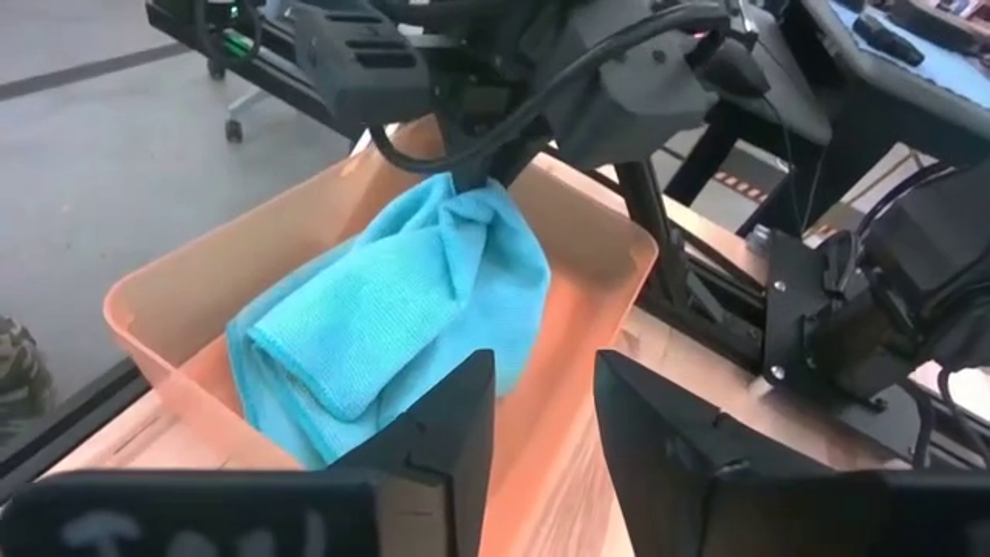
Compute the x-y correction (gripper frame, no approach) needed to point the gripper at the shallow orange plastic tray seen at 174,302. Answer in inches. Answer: left: 6.1, down: 1.2
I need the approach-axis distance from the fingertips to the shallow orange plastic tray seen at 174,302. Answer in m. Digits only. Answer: 0.110
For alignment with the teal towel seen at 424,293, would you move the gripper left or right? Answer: left
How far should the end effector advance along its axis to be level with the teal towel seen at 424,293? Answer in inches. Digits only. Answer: 5.2
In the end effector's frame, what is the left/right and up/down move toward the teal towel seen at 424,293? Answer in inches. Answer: left: 1.8, down: 1.4
